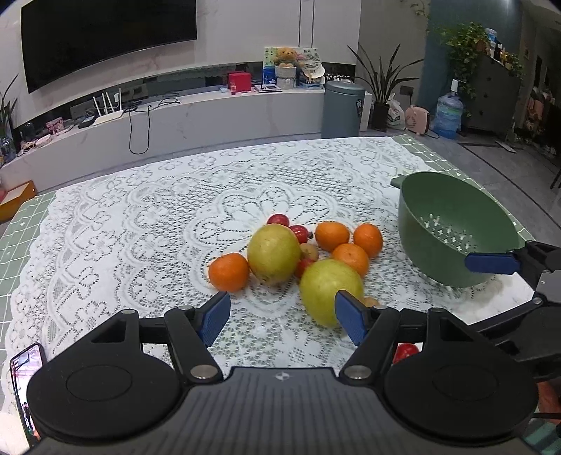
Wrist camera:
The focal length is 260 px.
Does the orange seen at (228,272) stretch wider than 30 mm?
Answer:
Yes
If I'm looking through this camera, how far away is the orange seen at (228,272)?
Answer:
About 0.269 m
